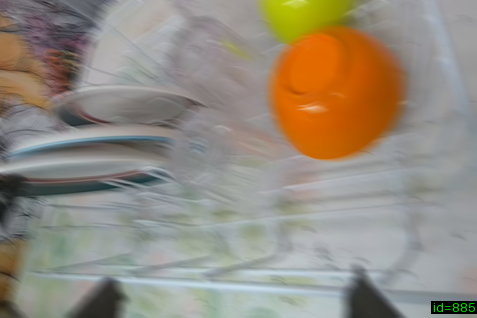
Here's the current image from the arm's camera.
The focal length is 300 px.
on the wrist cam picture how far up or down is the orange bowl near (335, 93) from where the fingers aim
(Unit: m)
0.008 m up.

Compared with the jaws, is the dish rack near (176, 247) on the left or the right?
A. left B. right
A

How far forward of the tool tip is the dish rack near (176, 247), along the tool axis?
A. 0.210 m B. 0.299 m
A

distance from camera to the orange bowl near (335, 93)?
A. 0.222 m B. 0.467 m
A

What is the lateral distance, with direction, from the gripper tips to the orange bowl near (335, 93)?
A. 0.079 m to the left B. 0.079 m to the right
B

